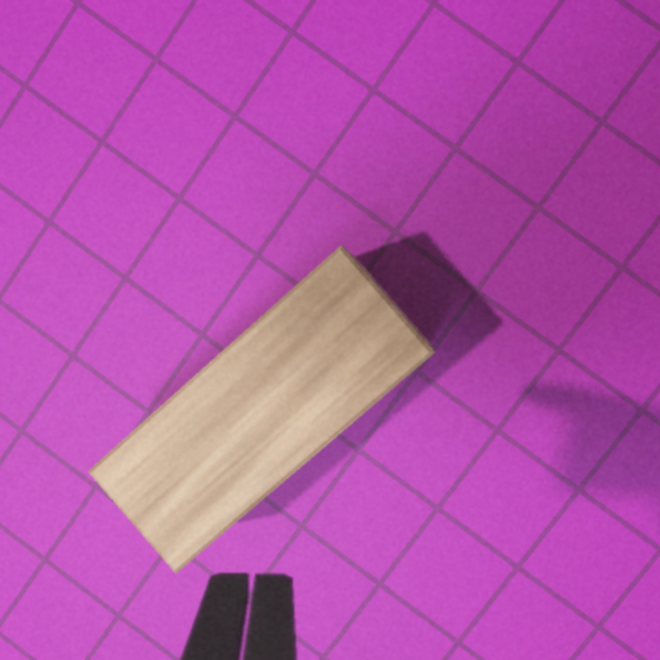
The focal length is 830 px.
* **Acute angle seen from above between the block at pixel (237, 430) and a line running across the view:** 41°
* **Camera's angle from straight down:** 6°
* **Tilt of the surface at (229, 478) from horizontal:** 0°
